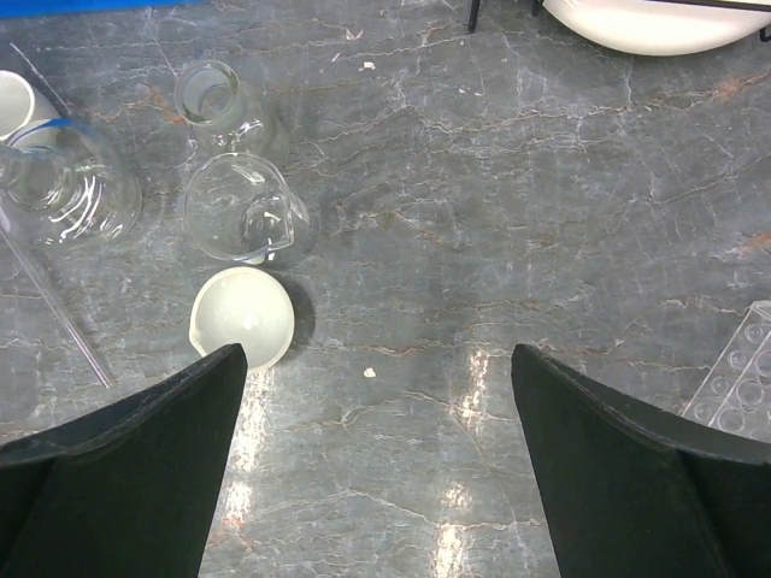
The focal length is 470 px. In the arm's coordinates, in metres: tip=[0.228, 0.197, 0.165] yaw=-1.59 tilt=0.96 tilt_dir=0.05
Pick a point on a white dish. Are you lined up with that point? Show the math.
White dish: at (242, 306)
Spot straight below the gripper: (401, 343)
Gap right in the picture ≈ -0.097 m
Gap up in the picture ≈ 0.024 m
Picture right, in the arm's axes = (cos(yaw), sin(yaw)) = (cos(-1.59), sin(-1.59)) = (-0.019, -1.000)
Picture up, in the arm's axes = (-sin(yaw), cos(yaw)) = (1.000, -0.019)
Move = gap right * picture right + gap up * picture up = -0.097 * (-0.019, -1.000) + 0.024 * (1.000, -0.019) = (0.026, 0.097) m
Goal = tip + move = (0.228, 0.197) + (0.026, 0.097) = (0.254, 0.294) m
Distance to move = sqrt(0.026^2 + 0.097^2) = 0.100 m
Lined up (within 0.02 m)? 0.100 >= 0.02, so no
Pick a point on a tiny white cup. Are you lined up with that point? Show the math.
Tiny white cup: at (25, 107)
Spot straight below the gripper: (401, 343)
Gap right in the picture ≈ -0.233 m
Gap up in the picture ≈ 0.149 m
Picture right, in the arm's axes = (cos(yaw), sin(yaw)) = (cos(-1.59), sin(-1.59)) = (-0.019, -1.000)
Picture up, in the arm's axes = (-sin(yaw), cos(yaw)) = (1.000, -0.019)
Move = gap right * picture right + gap up * picture up = -0.233 * (-0.019, -1.000) + 0.149 * (1.000, -0.019) = (0.153, 0.230) m
Goal = tip + move = (0.228, 0.197) + (0.153, 0.230) = (0.381, 0.427) m
Distance to move = sqrt(0.153^2 + 0.230^2) = 0.276 m
Lined up (within 0.02 m)? 0.276 >= 0.02, so no
